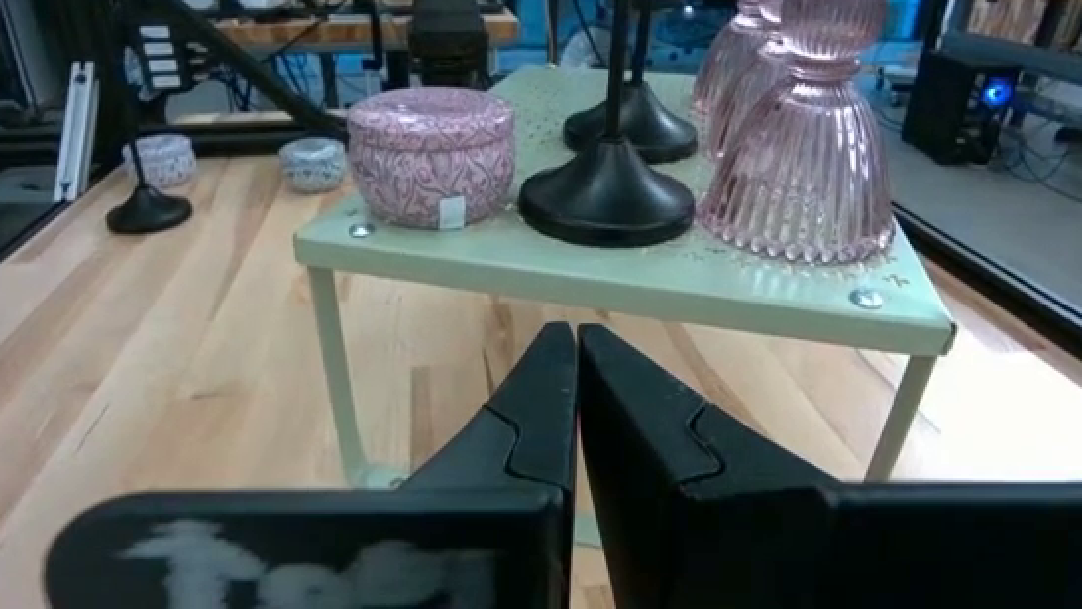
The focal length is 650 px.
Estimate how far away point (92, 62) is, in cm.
64.7
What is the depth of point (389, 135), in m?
0.22
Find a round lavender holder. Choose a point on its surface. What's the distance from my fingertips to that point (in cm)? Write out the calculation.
Where the fingertips would meet: pixel (590, 363), depth ≈ 10.9 cm
Round lavender holder: pixel (431, 133), depth ≈ 21.7 cm
Forward = object depth - fingertip depth = 21.7 - 10.9 = 10.8 cm
Right of the fingertips ≈ -4.3 cm
Down from the fingertips ≈ -5.8 cm
Straight-line distance = √(forward² + right² + down²) = √(10.8² + (-4.3)² + (-5.8)²) = 13.0 cm
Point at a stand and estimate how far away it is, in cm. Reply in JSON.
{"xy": [601, 201], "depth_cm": 22.9}
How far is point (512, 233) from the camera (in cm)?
23.5
